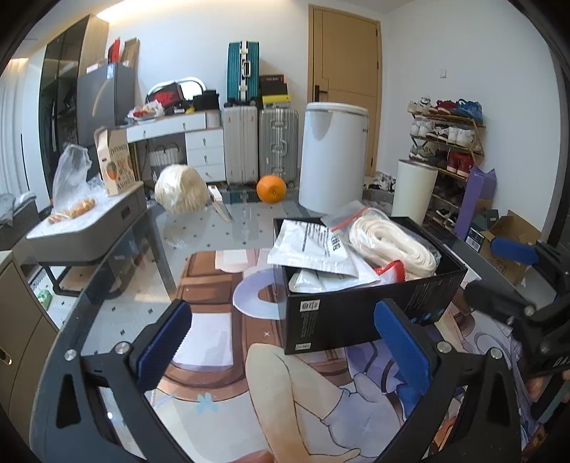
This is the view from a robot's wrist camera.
Query: For the orange at (271, 188), is its width over 9 cm?
Result: No
Query: Estimate how far from the lens the knife at (221, 206) is. Report lengths in cm. Number only.
Result: 45.9
Query: Farther one, the orange at (271, 188) or the black box at (356, 313)?
Result: orange
Query: Say the depth of the white appliance at (333, 156). Report lengths in cm. Number only.
Result: 39.2
